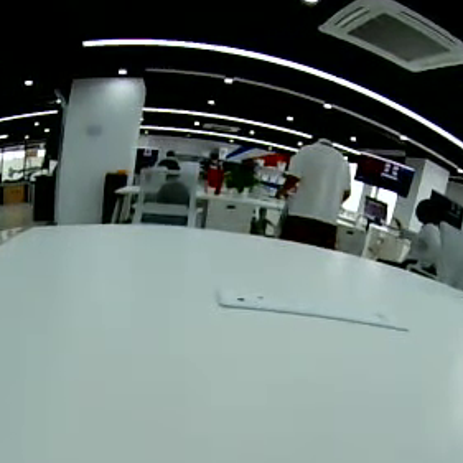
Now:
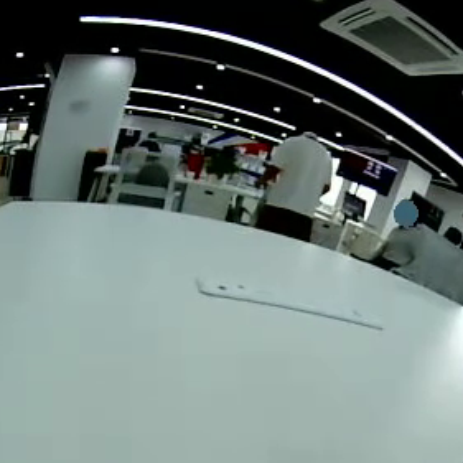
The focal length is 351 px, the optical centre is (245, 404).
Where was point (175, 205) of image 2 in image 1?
[198, 221]
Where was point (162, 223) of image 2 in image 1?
[182, 239]
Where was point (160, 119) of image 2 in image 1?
[176, 137]
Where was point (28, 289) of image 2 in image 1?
[50, 311]
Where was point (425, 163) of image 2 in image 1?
[442, 161]
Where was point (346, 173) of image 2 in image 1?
[365, 177]
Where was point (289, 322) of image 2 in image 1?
[310, 329]
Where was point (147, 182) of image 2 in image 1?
[168, 200]
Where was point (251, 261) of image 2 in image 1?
[272, 271]
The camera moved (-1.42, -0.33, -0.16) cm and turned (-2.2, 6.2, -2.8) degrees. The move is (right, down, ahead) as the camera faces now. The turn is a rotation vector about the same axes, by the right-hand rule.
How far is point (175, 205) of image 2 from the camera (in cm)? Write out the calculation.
Same point in image 1: (198, 221)
Lens distortion: too large to triangulate
Estimated depth ≈ 265.5 cm
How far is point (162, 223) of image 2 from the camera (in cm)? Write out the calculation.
Same point in image 1: (182, 239)
Lens distortion: too large to triangulate
Estimated depth ≈ 68.0 cm
